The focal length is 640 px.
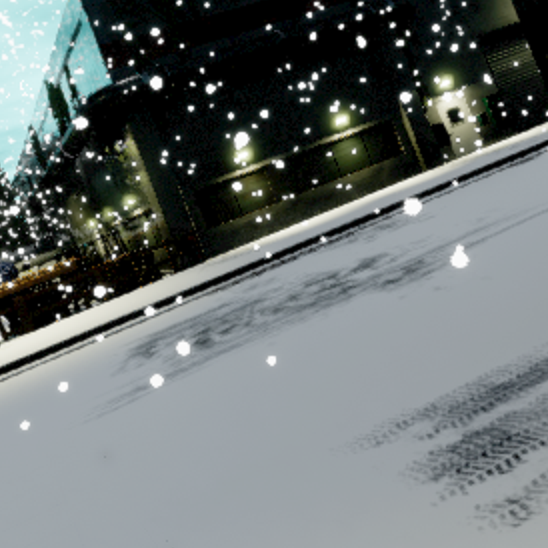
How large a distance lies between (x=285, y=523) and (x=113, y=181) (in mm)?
24500

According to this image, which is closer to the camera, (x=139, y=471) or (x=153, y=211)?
(x=139, y=471)

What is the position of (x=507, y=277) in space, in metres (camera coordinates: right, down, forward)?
(2.72, -0.03, 8.53)

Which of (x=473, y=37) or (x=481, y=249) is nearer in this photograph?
(x=481, y=249)

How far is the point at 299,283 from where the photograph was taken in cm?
1310

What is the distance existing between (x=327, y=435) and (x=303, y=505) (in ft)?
3.42

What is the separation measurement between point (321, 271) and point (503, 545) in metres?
10.0

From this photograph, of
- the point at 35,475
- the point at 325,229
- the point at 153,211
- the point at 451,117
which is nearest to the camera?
the point at 35,475

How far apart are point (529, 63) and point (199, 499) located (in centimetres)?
2978

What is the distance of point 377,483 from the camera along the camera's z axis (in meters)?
4.60

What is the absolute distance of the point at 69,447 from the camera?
7.52 metres

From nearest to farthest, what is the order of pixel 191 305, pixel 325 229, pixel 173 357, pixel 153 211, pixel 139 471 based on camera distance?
1. pixel 139 471
2. pixel 173 357
3. pixel 191 305
4. pixel 325 229
5. pixel 153 211

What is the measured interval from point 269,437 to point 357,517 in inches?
67.8

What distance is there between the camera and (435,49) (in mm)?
27664

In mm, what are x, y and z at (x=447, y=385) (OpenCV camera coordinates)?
(1363, 880, 5859)

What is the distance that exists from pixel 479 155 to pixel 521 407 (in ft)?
69.5

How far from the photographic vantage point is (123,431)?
24.3 ft

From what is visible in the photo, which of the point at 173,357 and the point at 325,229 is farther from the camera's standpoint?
the point at 325,229

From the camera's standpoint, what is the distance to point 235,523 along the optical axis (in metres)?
4.62

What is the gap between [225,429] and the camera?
21.2 feet

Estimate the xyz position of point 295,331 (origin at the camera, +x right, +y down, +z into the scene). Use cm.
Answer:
(22, 76, 937)

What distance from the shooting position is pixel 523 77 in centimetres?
3000

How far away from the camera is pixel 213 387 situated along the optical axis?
7.99 m
